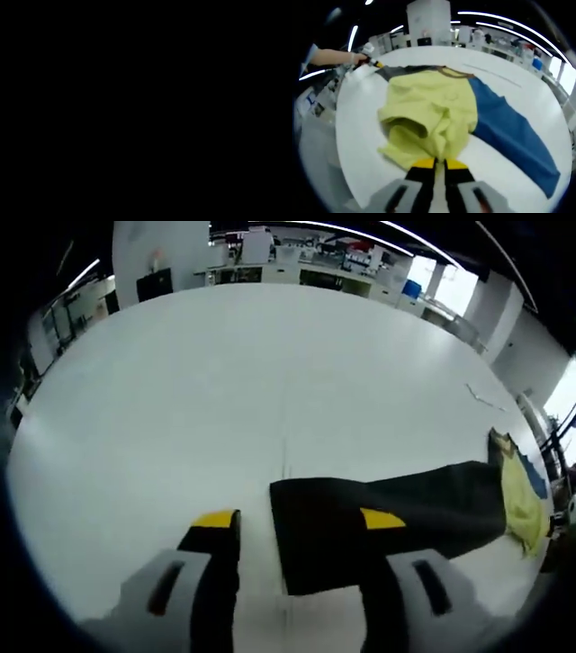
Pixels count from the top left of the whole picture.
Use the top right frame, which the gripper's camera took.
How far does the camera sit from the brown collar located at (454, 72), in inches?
11.9in
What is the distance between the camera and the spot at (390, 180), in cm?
10.0cm
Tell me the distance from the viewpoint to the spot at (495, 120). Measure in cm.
16.1cm
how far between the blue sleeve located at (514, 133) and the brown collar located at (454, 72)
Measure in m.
0.267m
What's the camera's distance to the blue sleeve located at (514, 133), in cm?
13.7cm
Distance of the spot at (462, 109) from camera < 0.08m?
No
